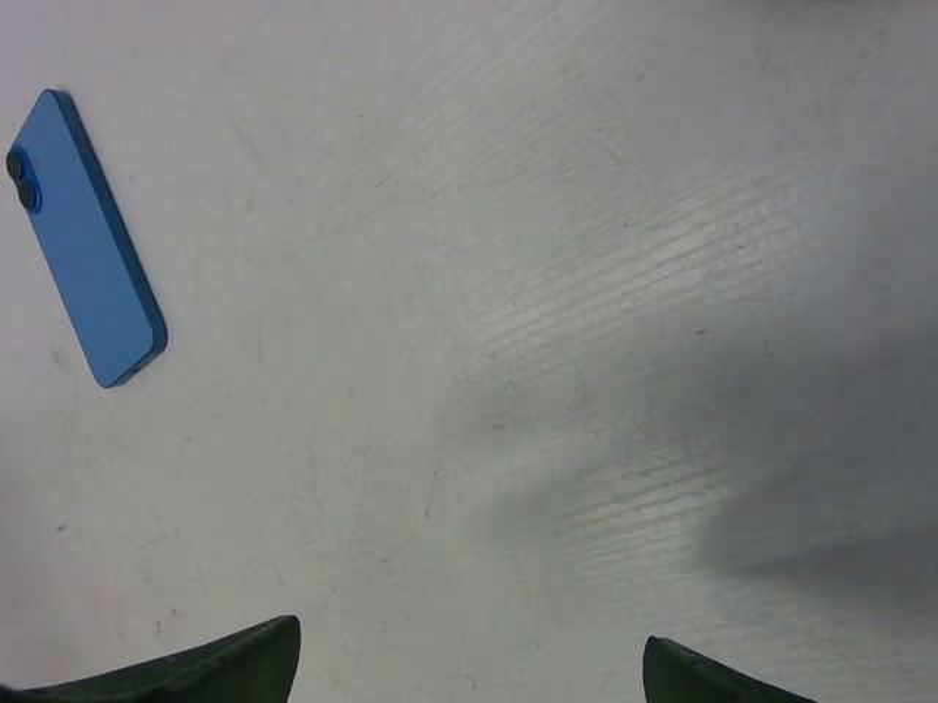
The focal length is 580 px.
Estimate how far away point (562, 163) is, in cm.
14.5
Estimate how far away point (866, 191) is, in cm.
11.5
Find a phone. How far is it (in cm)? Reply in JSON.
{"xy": [53, 167], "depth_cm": 25.4}
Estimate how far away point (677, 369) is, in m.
0.147
